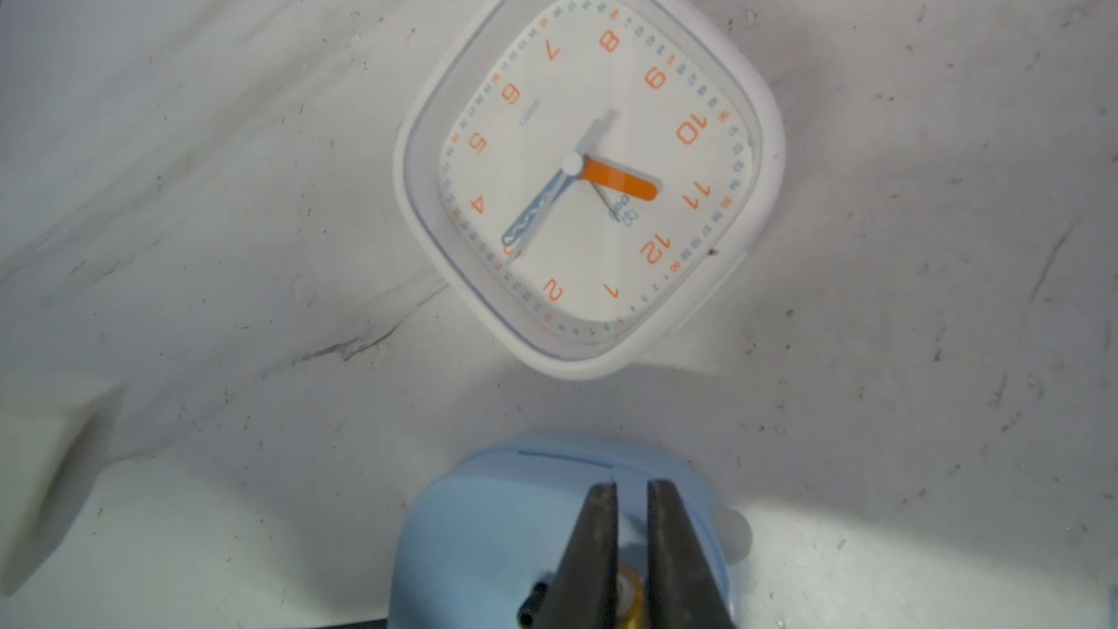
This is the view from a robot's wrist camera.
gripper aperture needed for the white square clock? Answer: roughly 90mm
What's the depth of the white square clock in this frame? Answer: roughly 123mm
